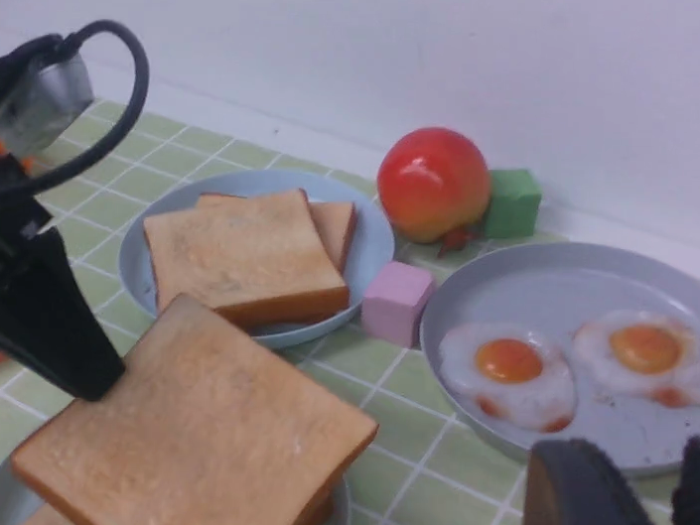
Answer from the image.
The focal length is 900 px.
depth to point <413, 412>	52.3 cm.
point <458, 107> depth from viewpoint	69.2 cm.
est. distance point <157, 203> to point <584, 271>	30.5 cm.
z offset point <157, 203> from point <171, 448>	25.9 cm.
point <478, 516> z distance from camera	46.6 cm.
point <431, 193> depth value	59.5 cm.
point <584, 271> distance to camera	61.1 cm.
